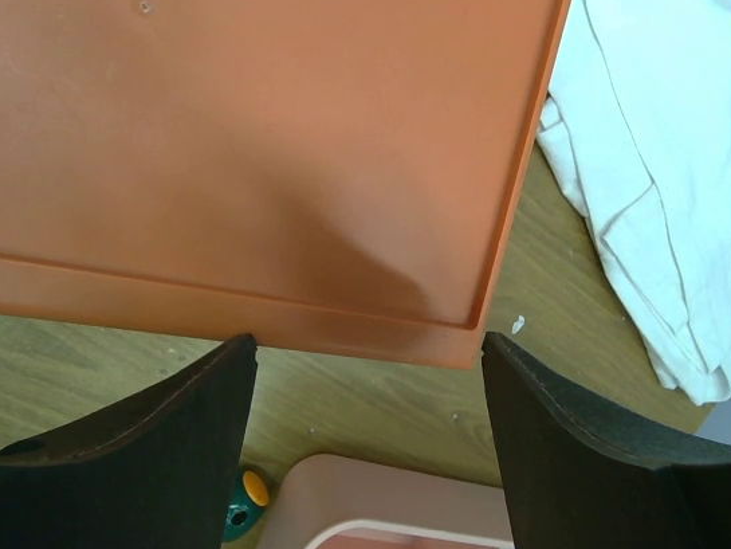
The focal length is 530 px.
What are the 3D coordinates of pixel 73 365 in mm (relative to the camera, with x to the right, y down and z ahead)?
(-152, 47, 278)

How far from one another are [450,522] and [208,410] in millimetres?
220

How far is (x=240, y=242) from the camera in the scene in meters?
0.148

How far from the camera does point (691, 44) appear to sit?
1.089 feet

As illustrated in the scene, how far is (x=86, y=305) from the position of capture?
5.44 inches

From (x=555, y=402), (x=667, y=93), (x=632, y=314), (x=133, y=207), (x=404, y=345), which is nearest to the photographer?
(x=555, y=402)

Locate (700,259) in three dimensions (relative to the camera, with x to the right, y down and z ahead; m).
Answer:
(0.241, -0.011, 0.365)

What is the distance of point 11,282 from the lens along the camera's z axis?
0.131 metres

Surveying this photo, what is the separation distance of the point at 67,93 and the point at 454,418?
30.0 centimetres

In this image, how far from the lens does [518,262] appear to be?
1.140ft

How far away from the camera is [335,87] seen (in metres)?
0.147

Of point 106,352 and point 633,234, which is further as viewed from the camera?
point 633,234

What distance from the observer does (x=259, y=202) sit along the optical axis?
0.148 m

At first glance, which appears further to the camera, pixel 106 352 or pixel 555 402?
pixel 106 352

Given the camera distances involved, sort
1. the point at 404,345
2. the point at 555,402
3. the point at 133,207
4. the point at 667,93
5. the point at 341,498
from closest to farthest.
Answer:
the point at 555,402, the point at 133,207, the point at 404,345, the point at 341,498, the point at 667,93

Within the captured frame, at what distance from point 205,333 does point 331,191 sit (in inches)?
2.12

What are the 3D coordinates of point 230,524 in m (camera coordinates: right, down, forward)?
(-0.074, 0.137, 0.290)

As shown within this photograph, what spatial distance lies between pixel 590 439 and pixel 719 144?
0.367m

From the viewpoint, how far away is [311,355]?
1.038 feet

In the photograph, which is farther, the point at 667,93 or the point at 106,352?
the point at 667,93

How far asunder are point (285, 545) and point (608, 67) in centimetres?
34.0

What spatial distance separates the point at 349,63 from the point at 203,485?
0.367 feet

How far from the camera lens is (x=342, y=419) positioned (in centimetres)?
33.2
